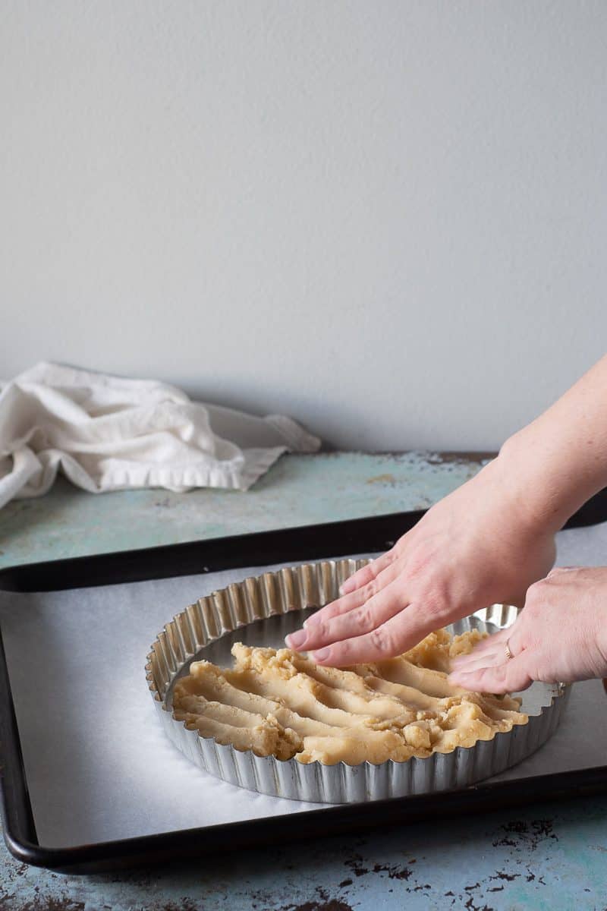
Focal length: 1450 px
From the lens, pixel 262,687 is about 34.1 inches away.
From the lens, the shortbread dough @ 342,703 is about 33.0 inches away.
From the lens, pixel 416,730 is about 30.8 inches away.
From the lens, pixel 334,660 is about 33.8 inches away.
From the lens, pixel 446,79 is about 46.1 inches away.
